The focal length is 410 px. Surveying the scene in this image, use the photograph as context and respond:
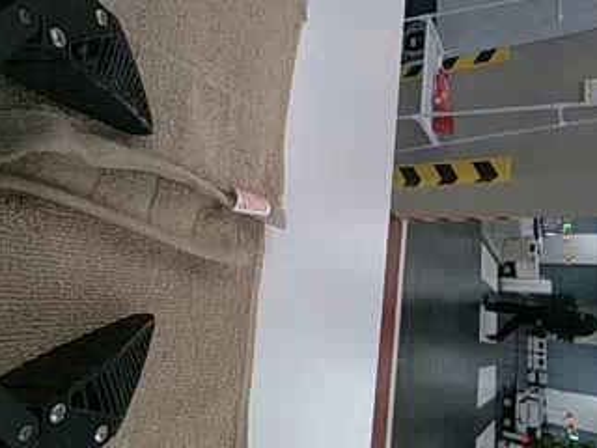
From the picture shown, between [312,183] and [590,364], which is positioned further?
[590,364]

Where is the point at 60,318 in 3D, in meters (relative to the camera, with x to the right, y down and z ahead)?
(-0.096, 0.038, 0.165)

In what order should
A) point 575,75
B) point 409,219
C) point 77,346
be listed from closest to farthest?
point 77,346 → point 575,75 → point 409,219

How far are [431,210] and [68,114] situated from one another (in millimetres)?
2580

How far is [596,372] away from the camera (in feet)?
34.640

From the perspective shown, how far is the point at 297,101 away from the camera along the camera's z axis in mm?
323

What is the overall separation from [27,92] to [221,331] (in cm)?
15.3

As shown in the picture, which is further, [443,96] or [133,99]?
[443,96]

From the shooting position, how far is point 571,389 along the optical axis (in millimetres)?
10752

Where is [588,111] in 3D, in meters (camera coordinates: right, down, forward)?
(1.307, -0.508, 1.774)

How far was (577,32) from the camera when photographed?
1.891m

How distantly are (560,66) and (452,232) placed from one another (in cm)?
281.7

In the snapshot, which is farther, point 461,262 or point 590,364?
point 590,364

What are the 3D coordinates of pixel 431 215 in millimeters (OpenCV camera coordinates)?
(893, -56, 2686)

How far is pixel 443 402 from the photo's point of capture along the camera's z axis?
405.1 cm

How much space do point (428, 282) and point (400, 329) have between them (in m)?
0.836

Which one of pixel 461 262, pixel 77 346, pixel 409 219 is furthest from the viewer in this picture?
pixel 461 262

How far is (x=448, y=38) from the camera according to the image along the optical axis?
7.096 feet

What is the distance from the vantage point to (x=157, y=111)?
0.667ft

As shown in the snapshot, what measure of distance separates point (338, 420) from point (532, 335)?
1315.0 cm

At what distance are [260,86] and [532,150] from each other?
196.2cm

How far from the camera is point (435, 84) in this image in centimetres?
193.7

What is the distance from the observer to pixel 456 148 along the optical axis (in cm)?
204.8
